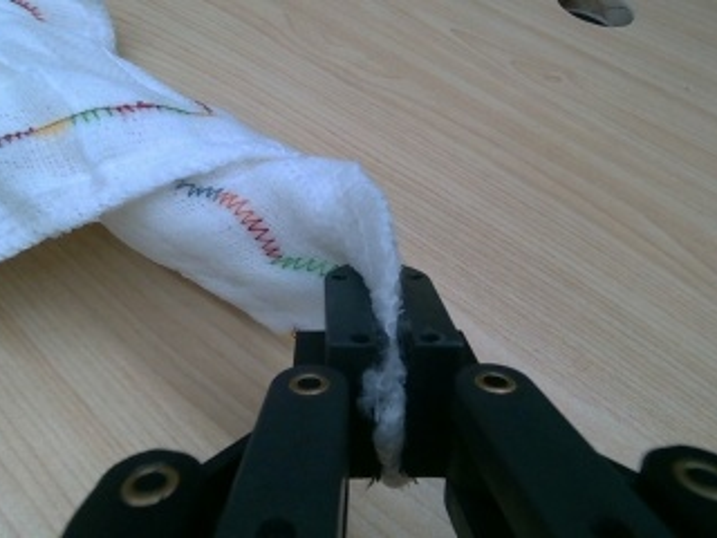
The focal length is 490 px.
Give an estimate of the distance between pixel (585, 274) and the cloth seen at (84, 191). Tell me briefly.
About 17.2 centimetres.
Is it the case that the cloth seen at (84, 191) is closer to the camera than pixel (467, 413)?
no
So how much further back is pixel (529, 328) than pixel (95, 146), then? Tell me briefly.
5.3 centimetres.
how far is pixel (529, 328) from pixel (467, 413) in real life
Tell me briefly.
Roughly 11.4 centimetres.
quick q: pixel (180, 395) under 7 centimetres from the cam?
no
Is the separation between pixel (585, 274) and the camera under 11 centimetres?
no
